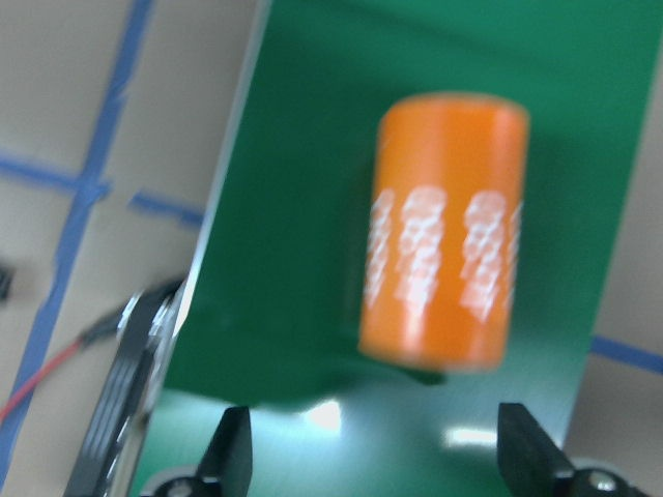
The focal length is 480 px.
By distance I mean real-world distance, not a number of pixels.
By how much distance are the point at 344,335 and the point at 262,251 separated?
0.140 feet

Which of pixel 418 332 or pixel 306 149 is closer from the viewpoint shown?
pixel 418 332

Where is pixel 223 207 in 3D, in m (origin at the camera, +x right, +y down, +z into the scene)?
(-0.040, -0.015, 0.171)

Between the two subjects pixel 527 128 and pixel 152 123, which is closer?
pixel 527 128

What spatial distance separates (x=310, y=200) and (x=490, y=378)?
0.308ft

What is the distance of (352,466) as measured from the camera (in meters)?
0.175

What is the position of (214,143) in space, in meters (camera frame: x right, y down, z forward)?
(-0.060, -0.054, 0.243)

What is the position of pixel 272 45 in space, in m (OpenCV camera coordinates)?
(-0.022, -0.074, 0.173)

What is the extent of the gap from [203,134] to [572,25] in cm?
17.0

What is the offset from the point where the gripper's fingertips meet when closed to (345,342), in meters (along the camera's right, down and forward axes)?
(-0.008, -0.024, 0.014)

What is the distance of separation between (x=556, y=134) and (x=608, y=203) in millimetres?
33

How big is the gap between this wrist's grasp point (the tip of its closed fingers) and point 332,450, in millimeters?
25

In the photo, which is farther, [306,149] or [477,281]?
[306,149]

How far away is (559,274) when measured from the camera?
0.181m

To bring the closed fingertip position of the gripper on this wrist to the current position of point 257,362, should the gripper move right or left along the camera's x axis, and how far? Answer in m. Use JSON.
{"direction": "left", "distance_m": 0.040}

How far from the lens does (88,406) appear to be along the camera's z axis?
23.7cm

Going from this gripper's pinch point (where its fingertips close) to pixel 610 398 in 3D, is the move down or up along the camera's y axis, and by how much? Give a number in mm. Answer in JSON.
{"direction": "down", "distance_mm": 23}

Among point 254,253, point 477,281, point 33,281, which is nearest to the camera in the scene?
point 477,281

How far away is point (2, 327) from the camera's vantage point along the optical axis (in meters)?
0.233

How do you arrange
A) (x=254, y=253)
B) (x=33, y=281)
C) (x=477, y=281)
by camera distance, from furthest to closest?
1. (x=33, y=281)
2. (x=254, y=253)
3. (x=477, y=281)

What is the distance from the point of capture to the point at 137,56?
0.239 m

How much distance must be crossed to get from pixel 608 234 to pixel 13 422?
281mm

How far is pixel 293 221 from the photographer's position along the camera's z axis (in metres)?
0.173

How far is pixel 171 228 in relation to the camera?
9.47 inches

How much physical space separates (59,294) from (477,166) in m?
0.205

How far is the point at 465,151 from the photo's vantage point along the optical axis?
0.149 m

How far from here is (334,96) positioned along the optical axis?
6.87 inches
